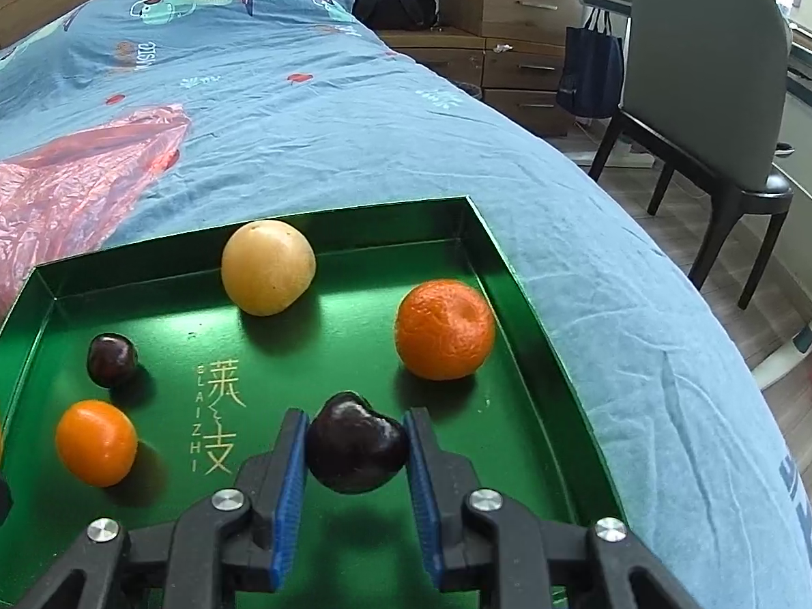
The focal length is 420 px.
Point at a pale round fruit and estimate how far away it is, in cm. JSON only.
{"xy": [266, 270], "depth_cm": 20.6}
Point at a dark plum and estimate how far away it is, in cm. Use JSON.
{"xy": [357, 449], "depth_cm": 10.5}
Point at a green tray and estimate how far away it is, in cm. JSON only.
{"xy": [357, 591], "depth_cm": 13.1}
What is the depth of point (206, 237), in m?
0.241
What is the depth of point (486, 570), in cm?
6.5
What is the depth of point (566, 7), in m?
1.151
